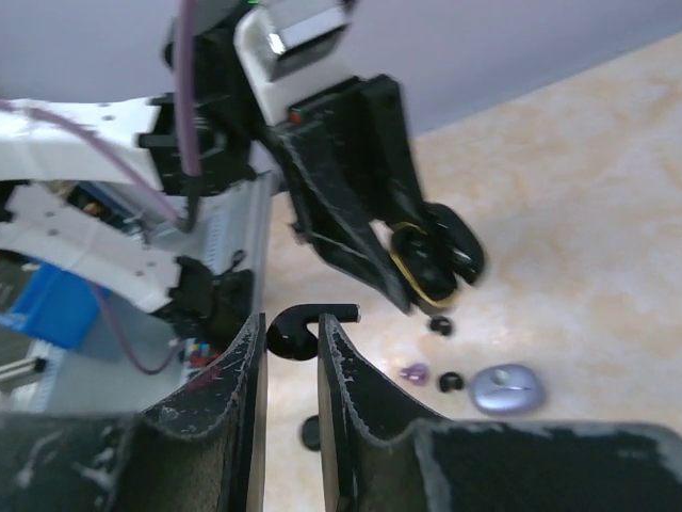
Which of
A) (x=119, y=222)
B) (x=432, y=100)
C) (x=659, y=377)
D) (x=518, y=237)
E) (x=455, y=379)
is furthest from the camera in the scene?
(x=119, y=222)

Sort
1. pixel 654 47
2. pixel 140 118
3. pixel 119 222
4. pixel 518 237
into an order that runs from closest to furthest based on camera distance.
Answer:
pixel 140 118
pixel 518 237
pixel 654 47
pixel 119 222

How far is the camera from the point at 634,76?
1.884ft

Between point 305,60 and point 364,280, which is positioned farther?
point 364,280

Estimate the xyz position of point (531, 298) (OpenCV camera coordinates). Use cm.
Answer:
(19.8, 4.4, 49.5)

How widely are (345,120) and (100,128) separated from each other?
205mm

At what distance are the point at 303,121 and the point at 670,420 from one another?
381 millimetres

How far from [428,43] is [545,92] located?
0.552 ft

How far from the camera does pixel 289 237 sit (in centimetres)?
72.3

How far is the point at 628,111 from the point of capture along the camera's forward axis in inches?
21.79

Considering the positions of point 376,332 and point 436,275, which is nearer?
point 436,275

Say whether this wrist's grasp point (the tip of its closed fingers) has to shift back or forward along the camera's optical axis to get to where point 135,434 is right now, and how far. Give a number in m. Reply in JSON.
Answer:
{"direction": "back", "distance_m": 0.116}

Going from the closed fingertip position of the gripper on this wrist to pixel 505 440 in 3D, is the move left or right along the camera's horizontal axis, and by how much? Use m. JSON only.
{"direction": "right", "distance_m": 0.026}

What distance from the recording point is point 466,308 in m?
0.52

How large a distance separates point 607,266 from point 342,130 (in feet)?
1.14

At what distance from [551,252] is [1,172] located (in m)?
0.53

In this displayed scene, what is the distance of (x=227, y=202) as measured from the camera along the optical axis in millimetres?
849

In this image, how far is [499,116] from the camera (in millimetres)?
643

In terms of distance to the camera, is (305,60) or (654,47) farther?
(654,47)

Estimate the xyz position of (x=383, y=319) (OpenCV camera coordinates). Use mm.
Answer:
(50, 77, 565)

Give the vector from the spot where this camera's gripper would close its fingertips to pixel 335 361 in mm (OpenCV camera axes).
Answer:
(13, 1, -48)

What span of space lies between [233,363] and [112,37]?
0.68 m

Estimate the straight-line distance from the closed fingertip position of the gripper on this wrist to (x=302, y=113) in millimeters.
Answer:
143

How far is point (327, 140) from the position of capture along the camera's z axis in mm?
248

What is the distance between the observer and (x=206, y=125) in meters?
0.33

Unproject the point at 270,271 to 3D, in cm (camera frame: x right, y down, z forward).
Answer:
(-11.0, 2.4, 70.4)

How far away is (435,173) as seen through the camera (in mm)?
645
